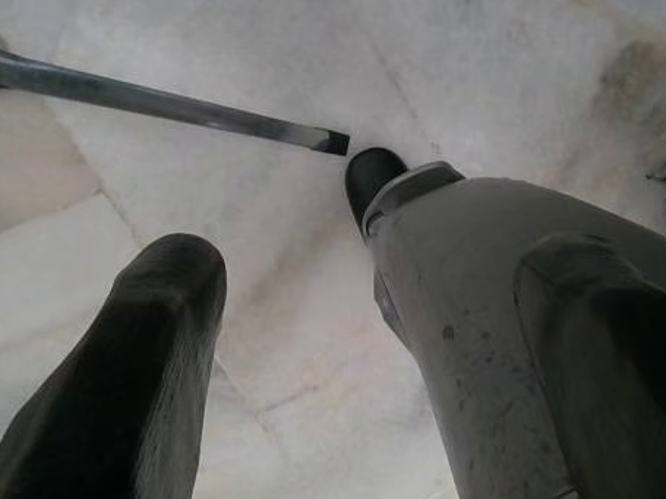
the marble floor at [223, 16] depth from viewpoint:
56.5 centimetres
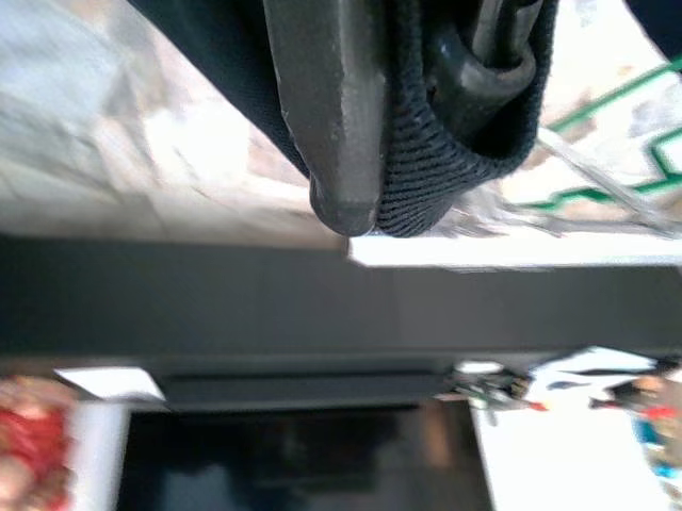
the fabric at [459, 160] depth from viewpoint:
6.7 centimetres
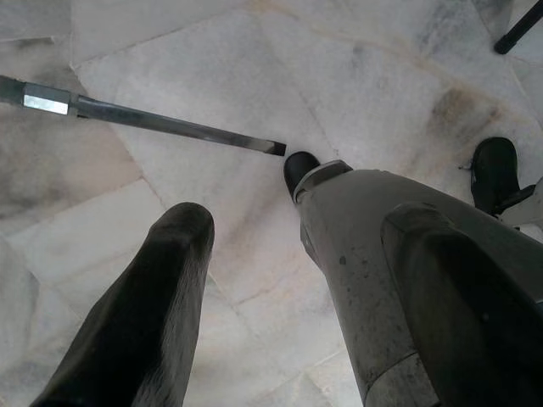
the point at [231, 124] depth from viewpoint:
58.2 centimetres
